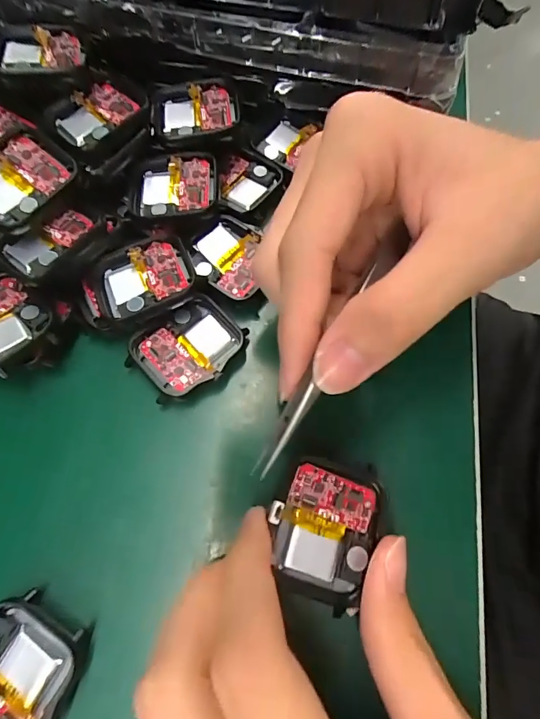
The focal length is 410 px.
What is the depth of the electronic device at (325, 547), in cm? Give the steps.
Edges: (334, 465), (334, 616)
Actual span ≈ 5.1 cm
Span in the image = 616 − 465 = 151 px
Depth = focal length × actual span / span in the image = 410 × 5.1 / 151 = 13.8 cm
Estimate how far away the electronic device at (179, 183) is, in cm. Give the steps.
Edges: (133, 188), (217, 188)
Actual span ≈ 4.1 cm
Span in the image = 217 − 133 = 84 px
Depth = focal length × actual span / span in the image = 410 × 4.1 / 84 = 20.0 cm
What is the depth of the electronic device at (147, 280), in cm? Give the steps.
Edges: (94, 297), (188, 258)
Actual span ≈ 4.5 cm
Span in the image = √((188 − 94)² + (297 − 258)²) = 102 px
Depth = focal length × actual span / span in the image = 410 × 4.5 / 102 = 18.1 cm
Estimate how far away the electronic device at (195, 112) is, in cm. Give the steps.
Edges: (153, 112), (239, 112)
Actual span ≈ 4.3 cm
Span in the image = 239 − 153 = 86 px
Depth = focal length × actual span / span in the image = 410 × 4.3 / 86 = 20.5 cm
